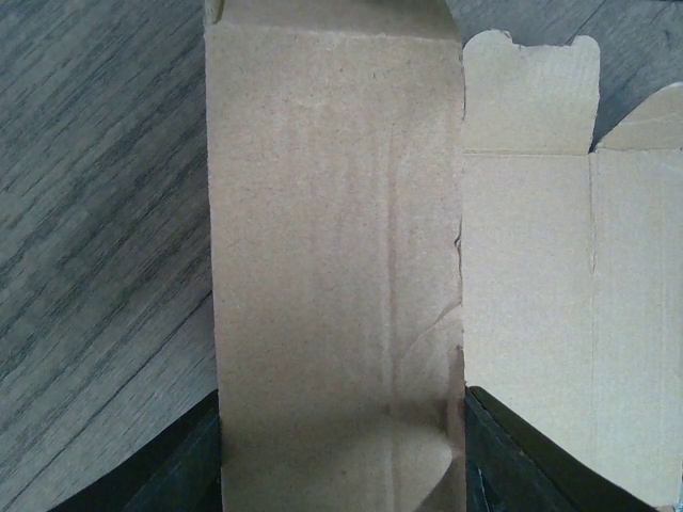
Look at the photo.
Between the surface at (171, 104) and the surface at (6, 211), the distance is 0.069 meters.
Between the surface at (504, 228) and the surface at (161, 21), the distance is 0.163 meters.
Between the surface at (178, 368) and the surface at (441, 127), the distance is 0.136 meters.
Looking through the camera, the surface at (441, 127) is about 0.075 meters away.
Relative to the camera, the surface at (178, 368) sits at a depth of 0.161 meters.
